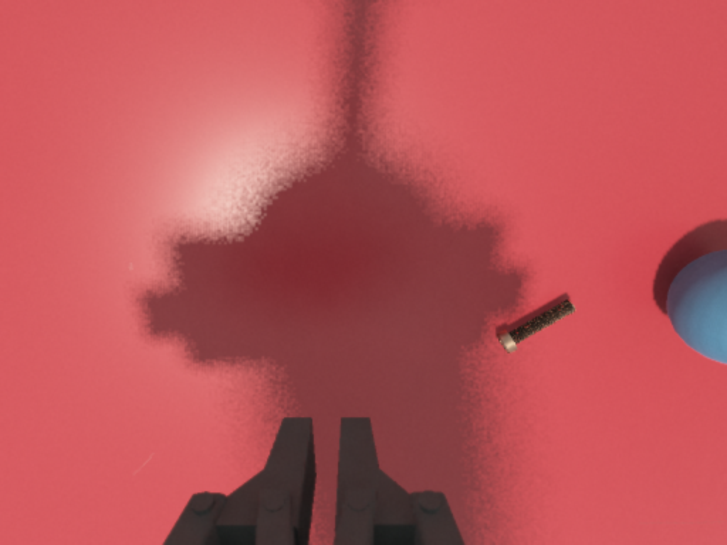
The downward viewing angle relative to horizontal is 68°.
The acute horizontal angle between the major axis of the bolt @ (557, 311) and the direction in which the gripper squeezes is 31°.
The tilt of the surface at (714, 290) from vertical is 15°.
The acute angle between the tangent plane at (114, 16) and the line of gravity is 90°.
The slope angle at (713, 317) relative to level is 64°.
